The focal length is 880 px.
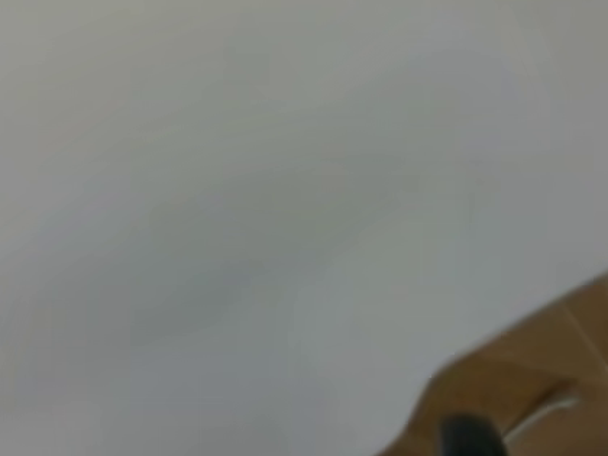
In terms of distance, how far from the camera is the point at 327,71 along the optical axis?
0.531 metres

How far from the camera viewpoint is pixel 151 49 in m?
0.544

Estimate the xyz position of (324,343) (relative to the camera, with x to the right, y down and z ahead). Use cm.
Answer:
(1.1, 6.3, 47.6)

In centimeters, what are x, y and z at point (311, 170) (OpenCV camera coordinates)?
(0.5, -3.3, 51.0)

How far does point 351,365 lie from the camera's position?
471 millimetres

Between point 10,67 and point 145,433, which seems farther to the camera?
point 10,67

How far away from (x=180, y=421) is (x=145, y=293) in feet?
0.245

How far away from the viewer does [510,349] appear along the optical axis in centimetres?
125.4

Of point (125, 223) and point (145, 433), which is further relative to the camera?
point (125, 223)

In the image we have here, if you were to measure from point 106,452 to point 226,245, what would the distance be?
128mm

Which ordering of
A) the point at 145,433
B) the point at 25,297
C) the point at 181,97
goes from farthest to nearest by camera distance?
the point at 181,97, the point at 25,297, the point at 145,433

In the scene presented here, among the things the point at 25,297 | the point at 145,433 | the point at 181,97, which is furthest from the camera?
the point at 181,97

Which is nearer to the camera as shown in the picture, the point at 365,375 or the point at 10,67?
the point at 365,375

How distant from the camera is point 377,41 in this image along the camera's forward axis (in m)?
0.535

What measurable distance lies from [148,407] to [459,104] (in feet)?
0.804

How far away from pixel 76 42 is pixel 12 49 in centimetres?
3.8

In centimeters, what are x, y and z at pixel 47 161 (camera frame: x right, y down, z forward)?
(-14.9, -3.8, 52.4)

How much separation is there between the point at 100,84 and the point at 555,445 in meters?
0.903

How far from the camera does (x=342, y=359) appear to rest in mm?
472

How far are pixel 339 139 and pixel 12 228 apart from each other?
0.633ft

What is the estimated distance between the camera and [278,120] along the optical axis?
52.2 centimetres

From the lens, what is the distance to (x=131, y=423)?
18.44 inches

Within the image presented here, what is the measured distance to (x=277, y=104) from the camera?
0.526m
